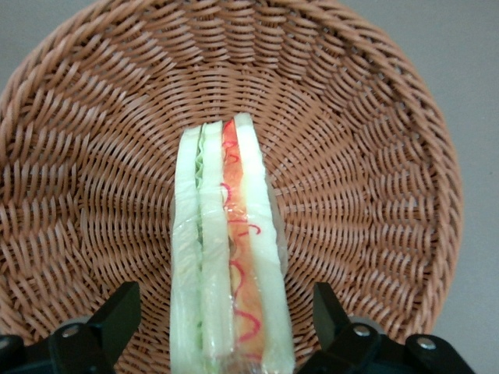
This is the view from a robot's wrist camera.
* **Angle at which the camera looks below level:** 86°
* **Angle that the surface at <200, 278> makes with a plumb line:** 52°
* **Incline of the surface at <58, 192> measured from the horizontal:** 48°
